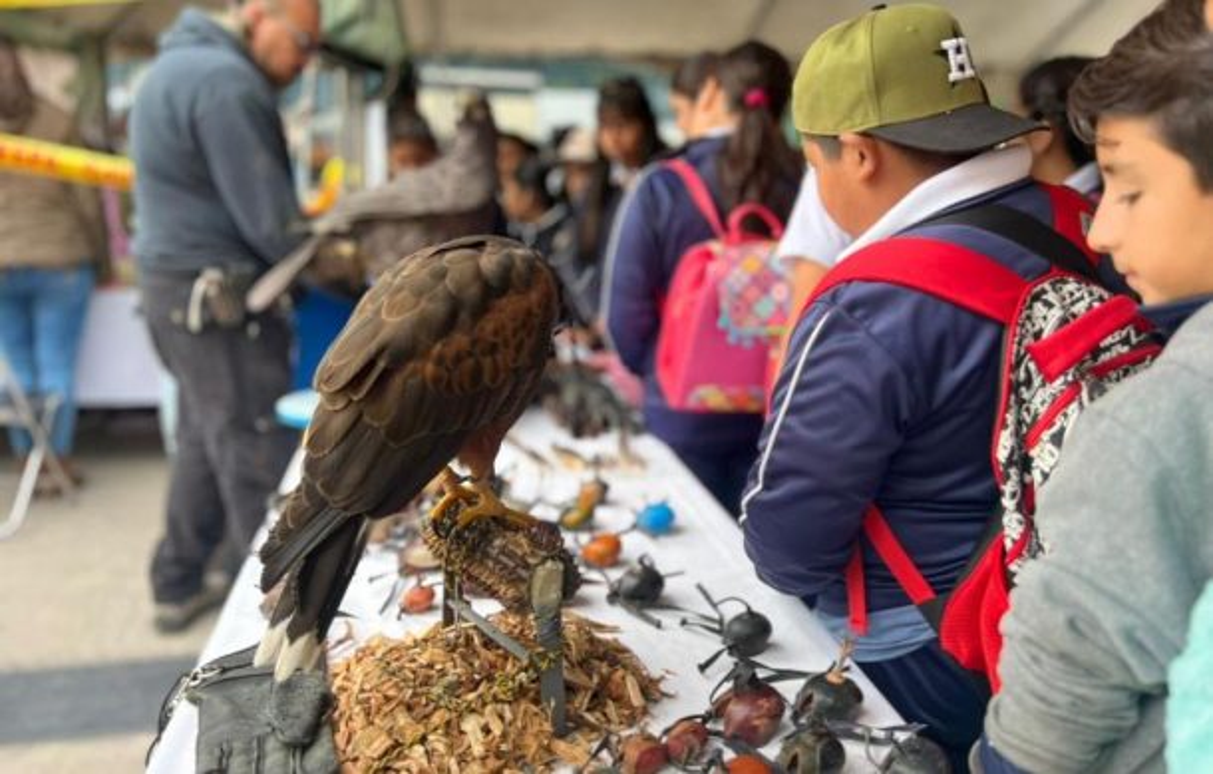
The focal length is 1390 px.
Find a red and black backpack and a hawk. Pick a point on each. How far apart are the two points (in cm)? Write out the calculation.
Red and black backpack: pixel (1033, 394), depth: about 125.3 cm
Hawk: pixel (406, 416), depth: about 128.7 cm
Difference across the image: about 57.0 cm
Depth difference = 128.7 - 125.3 = 3.4 cm
Straight-line distance = sqrt(difference across the image^2 + depth difference^2) = sqrt(57.0^2 + 3.4^2) = 57.1 cm
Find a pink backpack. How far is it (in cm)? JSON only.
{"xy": [722, 311], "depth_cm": 207.2}
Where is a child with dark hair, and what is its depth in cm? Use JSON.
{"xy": [683, 225], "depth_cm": 222.5}
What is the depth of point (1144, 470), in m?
0.995
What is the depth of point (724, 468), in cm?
236.1
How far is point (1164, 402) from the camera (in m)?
1.000
